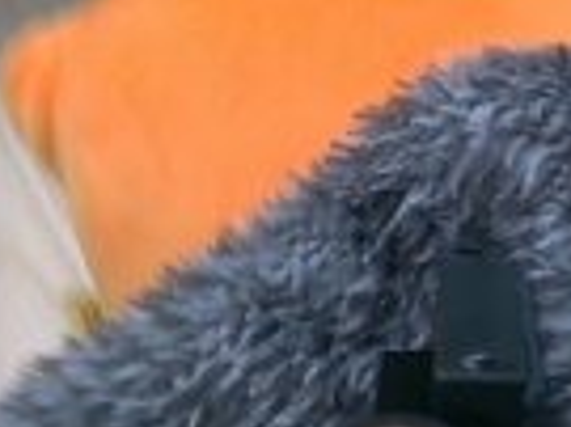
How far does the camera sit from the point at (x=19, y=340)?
Around 21cm.
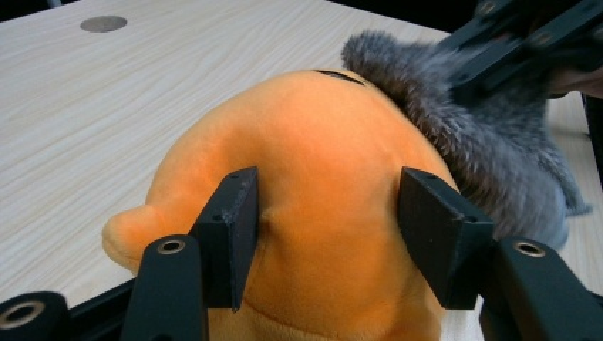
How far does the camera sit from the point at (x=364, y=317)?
Around 9cm.
